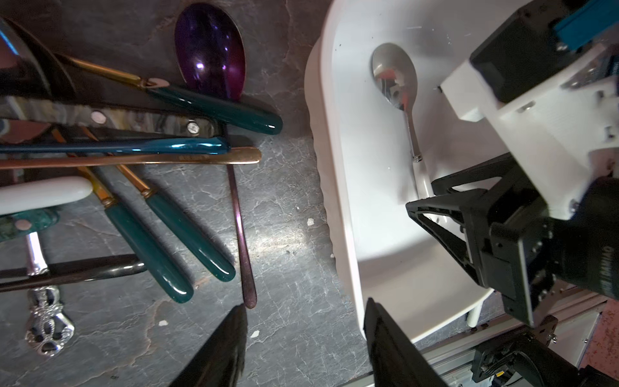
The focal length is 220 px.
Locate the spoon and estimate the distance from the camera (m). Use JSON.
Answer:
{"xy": [407, 117], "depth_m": 0.196}

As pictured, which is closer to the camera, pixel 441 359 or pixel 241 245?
pixel 241 245

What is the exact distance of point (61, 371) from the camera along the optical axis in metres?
0.16

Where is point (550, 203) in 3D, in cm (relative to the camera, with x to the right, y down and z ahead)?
(12.0, 0.5, 10.7)

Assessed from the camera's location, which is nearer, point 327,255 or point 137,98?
point 137,98

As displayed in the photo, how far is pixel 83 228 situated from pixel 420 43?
0.923 feet

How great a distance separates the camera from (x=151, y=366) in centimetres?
18.3

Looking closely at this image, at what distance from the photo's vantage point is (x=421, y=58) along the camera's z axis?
0.605 ft

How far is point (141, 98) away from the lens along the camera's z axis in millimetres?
134

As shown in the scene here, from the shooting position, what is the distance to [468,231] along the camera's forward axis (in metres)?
0.14

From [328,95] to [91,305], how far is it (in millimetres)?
212

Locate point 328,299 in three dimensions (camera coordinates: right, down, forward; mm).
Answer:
(22, 105, 227)

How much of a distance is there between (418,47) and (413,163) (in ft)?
0.30

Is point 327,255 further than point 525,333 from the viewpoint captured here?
No

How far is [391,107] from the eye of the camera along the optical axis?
0.19 m

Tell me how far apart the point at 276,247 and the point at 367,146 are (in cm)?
11.6

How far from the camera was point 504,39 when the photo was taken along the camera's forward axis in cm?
10.3

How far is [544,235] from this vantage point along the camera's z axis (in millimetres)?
115
